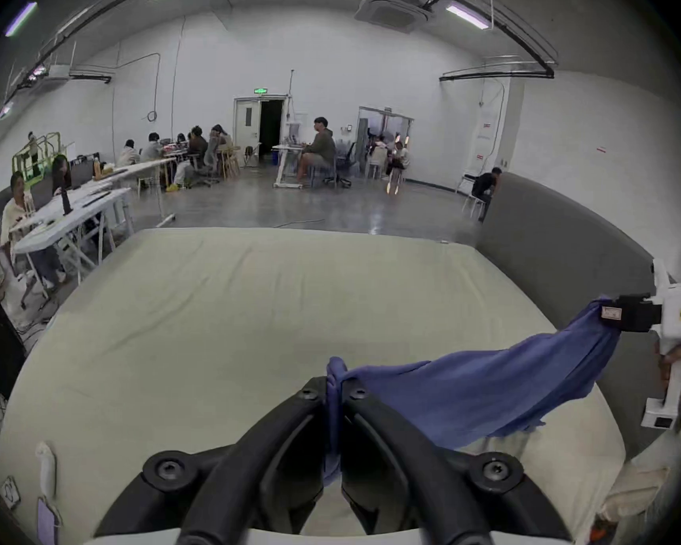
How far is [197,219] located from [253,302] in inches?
91.31

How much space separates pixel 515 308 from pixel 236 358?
100.7 centimetres

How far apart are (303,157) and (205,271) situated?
333.7cm

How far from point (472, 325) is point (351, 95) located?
6.717m

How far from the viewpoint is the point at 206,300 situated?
0.566 meters

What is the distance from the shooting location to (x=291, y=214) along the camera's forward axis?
270.3 cm

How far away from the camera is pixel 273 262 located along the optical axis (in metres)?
0.784

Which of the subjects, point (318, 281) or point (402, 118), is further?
point (402, 118)

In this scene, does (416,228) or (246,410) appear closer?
(246,410)

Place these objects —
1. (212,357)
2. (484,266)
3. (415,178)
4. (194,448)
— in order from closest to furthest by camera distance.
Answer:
(194,448) → (212,357) → (484,266) → (415,178)

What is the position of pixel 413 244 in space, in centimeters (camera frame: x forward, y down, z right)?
(110.6, -14.3, 37.4)

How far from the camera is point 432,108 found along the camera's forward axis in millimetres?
5439

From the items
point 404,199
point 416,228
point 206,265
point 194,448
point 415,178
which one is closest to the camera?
point 194,448

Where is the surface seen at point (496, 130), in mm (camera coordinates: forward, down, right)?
(5009, -4436, 4881)

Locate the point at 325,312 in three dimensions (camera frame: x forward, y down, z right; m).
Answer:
(0.609, 0.110, -0.041)

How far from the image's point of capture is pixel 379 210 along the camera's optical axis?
3386mm

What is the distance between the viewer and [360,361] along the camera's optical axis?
48.9 centimetres

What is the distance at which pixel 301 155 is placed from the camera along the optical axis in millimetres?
3476

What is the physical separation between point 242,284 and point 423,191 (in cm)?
633.7

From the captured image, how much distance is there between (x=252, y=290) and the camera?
2.095 feet

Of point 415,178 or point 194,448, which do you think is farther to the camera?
point 415,178

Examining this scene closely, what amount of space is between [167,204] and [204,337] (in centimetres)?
342.1

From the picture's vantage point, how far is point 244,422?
0.324 metres
